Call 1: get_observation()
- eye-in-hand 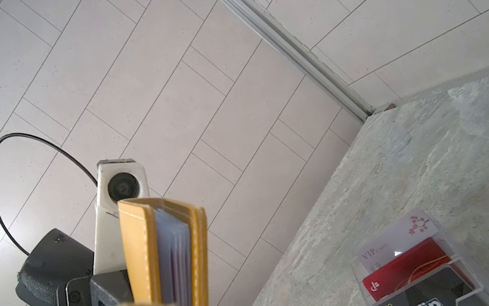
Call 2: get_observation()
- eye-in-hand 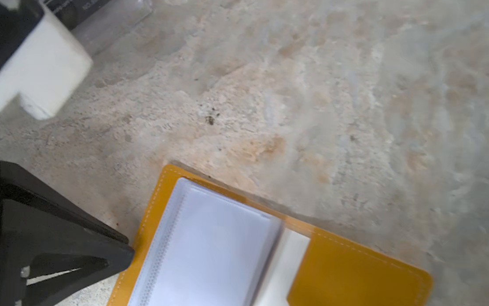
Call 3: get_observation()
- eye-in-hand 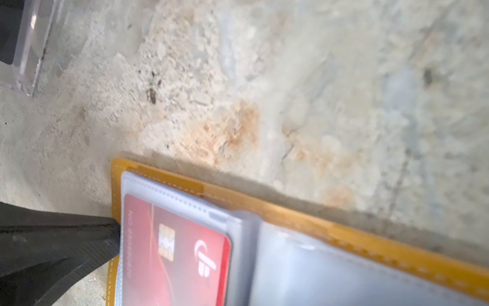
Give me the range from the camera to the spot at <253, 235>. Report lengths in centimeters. 8.4 cm.
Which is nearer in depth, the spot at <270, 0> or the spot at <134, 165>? The spot at <270, 0>.
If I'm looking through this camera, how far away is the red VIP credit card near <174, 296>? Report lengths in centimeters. 9.6 cm.
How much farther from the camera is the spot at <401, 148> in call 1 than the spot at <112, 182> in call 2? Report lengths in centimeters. 38.5 cm.
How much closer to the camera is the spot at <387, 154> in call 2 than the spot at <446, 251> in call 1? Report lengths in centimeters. 12.3 cm.
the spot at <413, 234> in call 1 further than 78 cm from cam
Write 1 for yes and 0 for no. 0
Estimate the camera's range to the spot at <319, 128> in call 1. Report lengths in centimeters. 80.7 cm.
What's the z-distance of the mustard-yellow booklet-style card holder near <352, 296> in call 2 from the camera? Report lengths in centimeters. 15.3 cm.
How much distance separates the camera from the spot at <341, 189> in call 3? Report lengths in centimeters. 7.6 cm.
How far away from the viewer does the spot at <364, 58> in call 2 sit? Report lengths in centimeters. 20.8 cm.
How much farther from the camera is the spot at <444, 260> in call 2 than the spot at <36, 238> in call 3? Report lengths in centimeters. 7.2 cm.
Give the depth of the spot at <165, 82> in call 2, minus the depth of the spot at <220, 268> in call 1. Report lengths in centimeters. -48.8 cm.
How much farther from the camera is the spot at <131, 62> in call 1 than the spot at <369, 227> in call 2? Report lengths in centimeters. 52.4 cm.
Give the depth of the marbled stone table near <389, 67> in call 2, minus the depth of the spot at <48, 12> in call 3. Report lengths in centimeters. 3.6 cm.
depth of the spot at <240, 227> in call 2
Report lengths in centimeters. 17.4 cm.
